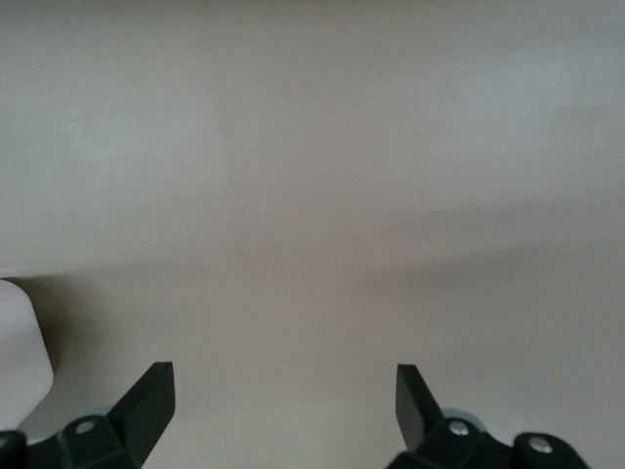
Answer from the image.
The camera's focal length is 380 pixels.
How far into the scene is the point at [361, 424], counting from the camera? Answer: 0.605 m.
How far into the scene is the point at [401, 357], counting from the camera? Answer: 0.583 m.
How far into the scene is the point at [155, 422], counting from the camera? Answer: 0.140 m.
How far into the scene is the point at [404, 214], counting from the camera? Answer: 0.541 m.
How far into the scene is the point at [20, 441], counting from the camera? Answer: 0.119 m.
